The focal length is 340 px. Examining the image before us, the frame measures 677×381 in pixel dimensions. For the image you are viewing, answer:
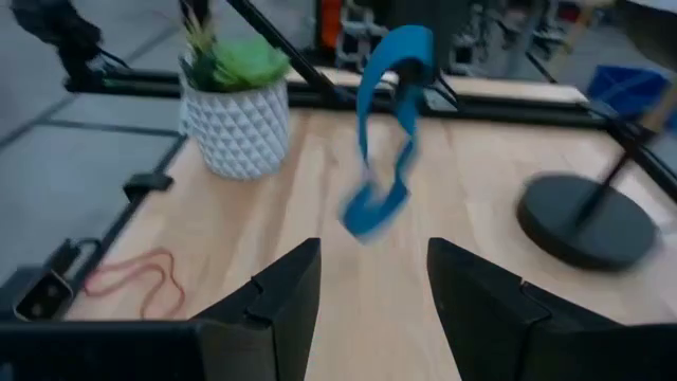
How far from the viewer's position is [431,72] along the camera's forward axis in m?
0.12

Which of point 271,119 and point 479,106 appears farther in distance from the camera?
point 479,106

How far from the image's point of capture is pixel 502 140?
22.69 inches

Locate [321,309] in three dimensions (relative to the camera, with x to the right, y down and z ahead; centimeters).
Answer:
(-1.9, 11.5, 33.6)

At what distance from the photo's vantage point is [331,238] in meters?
0.40

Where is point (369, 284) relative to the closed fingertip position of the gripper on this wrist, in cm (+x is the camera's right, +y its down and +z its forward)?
(2.1, 7.8, 25.0)

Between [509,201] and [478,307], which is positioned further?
[509,201]

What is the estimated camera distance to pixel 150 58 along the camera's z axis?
2.62 metres

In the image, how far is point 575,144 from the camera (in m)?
0.58

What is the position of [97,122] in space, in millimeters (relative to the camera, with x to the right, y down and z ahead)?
(-1489, -433, 2081)

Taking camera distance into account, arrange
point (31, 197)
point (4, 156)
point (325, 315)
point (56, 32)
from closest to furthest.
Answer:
point (325, 315)
point (56, 32)
point (31, 197)
point (4, 156)

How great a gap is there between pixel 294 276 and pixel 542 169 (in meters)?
0.55

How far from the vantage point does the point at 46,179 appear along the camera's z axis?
5.522 ft

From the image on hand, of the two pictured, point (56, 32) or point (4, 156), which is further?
point (4, 156)

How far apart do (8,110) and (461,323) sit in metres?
2.99

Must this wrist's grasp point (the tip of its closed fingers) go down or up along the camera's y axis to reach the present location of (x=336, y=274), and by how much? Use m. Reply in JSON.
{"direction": "down", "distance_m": 0.069}

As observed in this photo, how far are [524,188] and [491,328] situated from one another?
43.2cm

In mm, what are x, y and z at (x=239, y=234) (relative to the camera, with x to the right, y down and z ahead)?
(-118, 49, 402)

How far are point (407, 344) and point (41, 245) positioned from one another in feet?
5.50

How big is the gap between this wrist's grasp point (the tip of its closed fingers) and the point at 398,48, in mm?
73

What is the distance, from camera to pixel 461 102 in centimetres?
63.1

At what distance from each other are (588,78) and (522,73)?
1.750ft

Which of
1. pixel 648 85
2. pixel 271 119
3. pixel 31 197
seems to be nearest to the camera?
pixel 271 119

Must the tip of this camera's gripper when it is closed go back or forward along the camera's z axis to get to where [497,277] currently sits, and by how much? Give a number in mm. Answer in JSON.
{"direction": "back", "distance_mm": 33}

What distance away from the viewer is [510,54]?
8.831 feet

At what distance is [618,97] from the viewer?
7.510 feet

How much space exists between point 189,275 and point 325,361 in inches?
6.60
